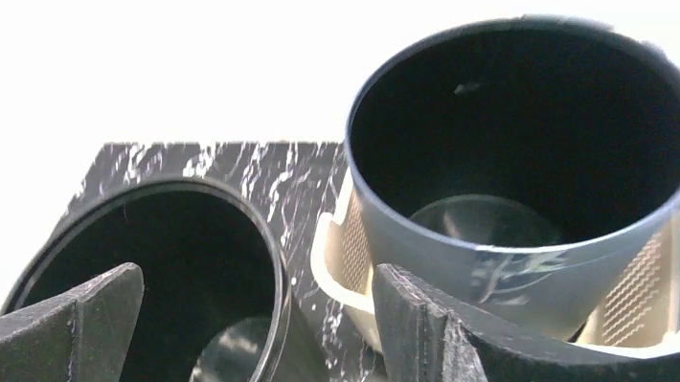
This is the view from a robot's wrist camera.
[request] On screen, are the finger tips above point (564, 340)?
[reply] Yes
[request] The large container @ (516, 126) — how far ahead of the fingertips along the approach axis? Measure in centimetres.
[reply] About 25 centimetres
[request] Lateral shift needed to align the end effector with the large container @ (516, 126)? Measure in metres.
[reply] 0.25 metres right
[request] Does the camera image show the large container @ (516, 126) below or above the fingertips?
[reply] Above
